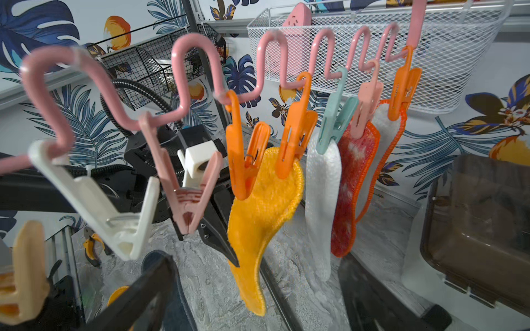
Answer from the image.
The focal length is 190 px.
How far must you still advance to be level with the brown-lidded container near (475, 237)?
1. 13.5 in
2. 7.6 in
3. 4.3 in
3

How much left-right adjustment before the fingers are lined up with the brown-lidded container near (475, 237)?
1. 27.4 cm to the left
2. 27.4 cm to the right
2

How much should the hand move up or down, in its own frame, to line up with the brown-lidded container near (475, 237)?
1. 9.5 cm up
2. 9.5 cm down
2

